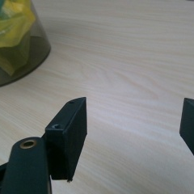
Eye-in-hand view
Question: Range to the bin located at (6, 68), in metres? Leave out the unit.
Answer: 0.252

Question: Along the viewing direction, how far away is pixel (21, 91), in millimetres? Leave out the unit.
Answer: 249

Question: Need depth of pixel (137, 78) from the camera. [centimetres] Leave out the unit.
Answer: 21.1

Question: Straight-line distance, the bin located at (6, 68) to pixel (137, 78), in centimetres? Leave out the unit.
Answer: 17.7

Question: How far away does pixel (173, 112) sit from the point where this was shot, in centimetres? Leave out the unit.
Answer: 16.7

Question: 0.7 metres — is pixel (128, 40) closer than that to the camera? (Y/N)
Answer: Y

